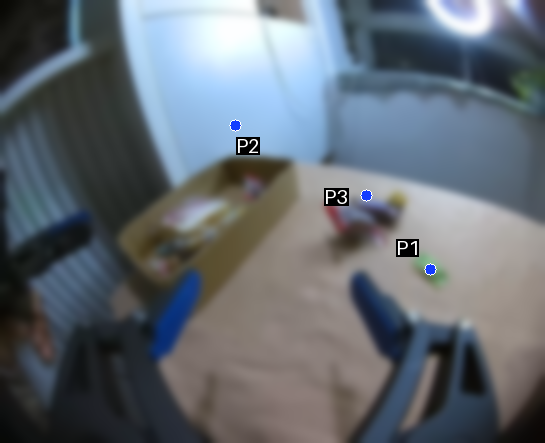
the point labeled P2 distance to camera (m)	0.412
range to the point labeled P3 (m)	0.313
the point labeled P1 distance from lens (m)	0.180
